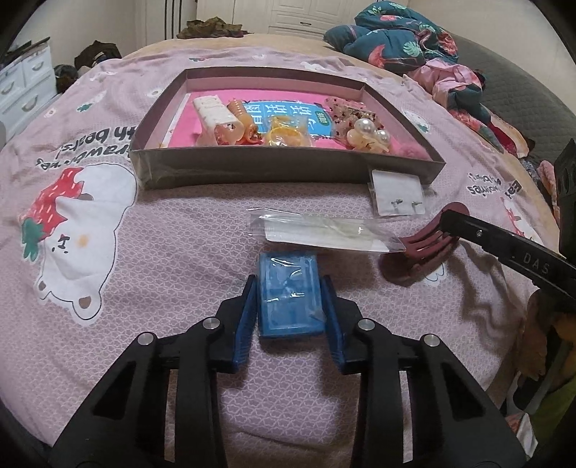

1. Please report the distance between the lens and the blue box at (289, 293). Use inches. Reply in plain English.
Roughly 3.8 inches from the viewpoint.
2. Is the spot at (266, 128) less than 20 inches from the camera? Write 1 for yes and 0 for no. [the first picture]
1
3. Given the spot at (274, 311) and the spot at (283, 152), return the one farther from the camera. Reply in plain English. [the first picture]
I'd go with the spot at (283, 152).
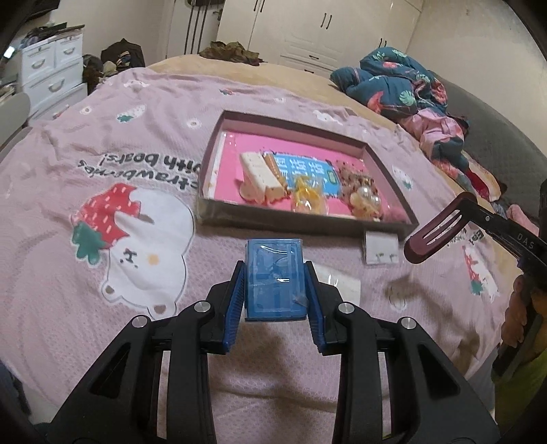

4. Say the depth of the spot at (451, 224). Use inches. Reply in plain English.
Its depth is about 6.6 inches.
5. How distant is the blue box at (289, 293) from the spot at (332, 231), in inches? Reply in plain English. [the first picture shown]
Around 1.6 inches.
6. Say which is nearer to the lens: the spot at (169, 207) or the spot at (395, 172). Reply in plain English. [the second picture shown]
That would be the spot at (169, 207).
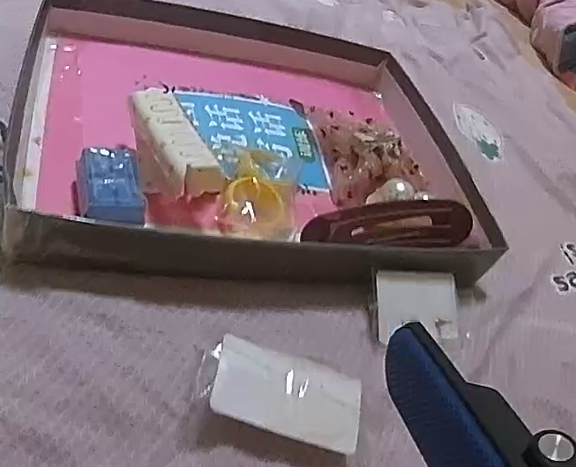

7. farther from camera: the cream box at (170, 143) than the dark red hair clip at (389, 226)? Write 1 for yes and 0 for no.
0
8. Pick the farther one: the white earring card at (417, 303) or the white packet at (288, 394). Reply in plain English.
The white earring card is farther.
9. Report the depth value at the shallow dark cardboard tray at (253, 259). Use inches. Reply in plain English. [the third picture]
Approximately 10.6 inches.
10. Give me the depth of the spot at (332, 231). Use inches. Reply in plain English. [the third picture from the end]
Looks like 4.6 inches.
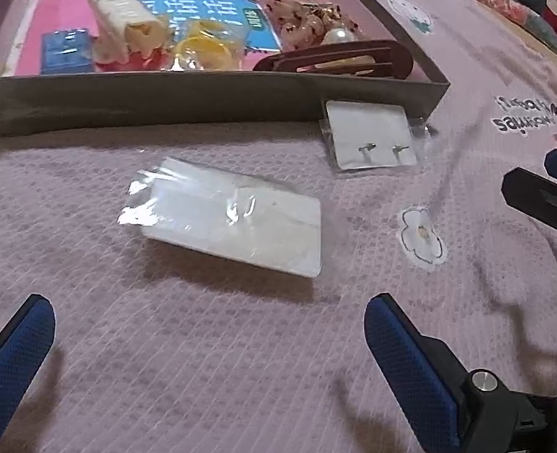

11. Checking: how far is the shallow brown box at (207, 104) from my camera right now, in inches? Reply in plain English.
Close to 7.4 inches.
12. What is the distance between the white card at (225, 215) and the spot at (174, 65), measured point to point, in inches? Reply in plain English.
The distance is about 4.4 inches.
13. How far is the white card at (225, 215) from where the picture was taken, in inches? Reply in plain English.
Maybe 5.6 inches.
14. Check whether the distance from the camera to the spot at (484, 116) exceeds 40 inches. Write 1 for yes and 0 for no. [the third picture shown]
0
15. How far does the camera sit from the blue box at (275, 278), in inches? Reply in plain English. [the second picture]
Its depth is about 3.8 inches.
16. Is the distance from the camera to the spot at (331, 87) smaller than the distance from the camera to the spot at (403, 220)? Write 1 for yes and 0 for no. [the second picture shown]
0
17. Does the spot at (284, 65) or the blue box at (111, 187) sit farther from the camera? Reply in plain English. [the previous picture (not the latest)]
The spot at (284, 65), it's more distant.
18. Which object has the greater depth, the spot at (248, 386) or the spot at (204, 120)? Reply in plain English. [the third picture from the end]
The spot at (204, 120) sits farther back.
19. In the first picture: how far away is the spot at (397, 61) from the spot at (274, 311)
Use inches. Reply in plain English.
It's about 47.3 inches.
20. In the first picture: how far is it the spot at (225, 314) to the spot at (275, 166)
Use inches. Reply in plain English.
That's roughly 4.5 inches.
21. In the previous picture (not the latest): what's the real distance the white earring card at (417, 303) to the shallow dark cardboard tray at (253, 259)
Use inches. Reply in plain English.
Approximately 4.1 inches.
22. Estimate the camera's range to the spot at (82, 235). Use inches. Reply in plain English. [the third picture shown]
That's 9.0 inches.
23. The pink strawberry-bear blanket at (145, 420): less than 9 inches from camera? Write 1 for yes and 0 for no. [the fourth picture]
1
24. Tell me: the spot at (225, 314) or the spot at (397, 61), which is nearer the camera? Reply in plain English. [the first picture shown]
Going with the spot at (225, 314).
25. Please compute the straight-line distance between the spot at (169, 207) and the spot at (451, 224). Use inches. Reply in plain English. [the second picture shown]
Estimated: 12.3 inches.
